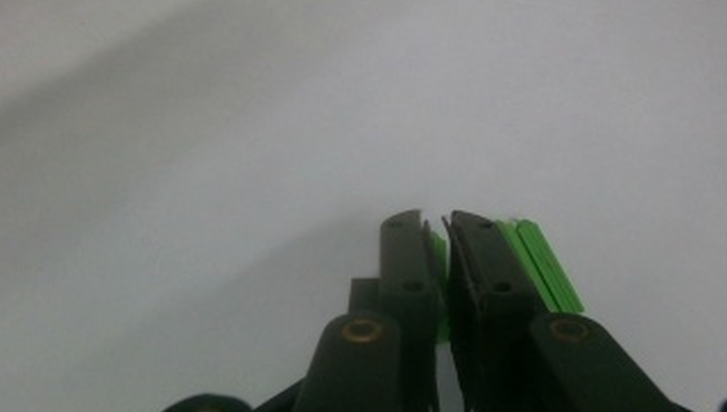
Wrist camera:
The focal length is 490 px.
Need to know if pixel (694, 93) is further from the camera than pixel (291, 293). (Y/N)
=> Y
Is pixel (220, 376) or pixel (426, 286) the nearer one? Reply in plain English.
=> That would be pixel (426, 286).
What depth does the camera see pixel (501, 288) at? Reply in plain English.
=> I'd say 74 mm.
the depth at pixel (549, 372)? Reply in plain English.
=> 60 mm from the camera.
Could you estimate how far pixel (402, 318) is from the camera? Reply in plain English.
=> Estimated at 75 mm.
